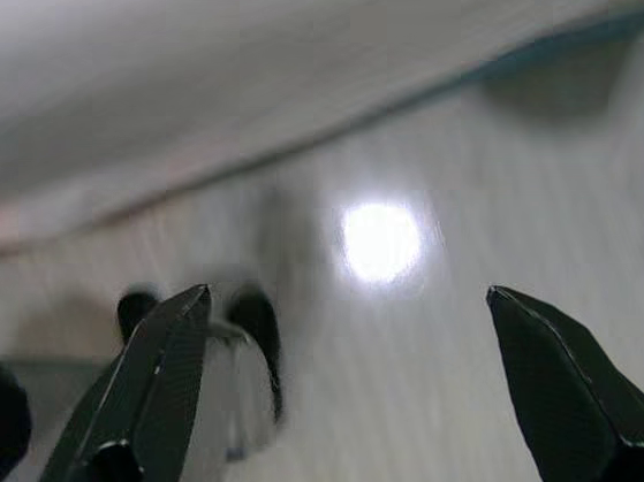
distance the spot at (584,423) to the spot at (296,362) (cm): 54
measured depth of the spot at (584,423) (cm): 7
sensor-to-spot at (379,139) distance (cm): 58
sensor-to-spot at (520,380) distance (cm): 10
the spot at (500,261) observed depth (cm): 57
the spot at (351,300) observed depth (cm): 59
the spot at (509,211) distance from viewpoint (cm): 57
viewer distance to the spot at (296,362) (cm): 59
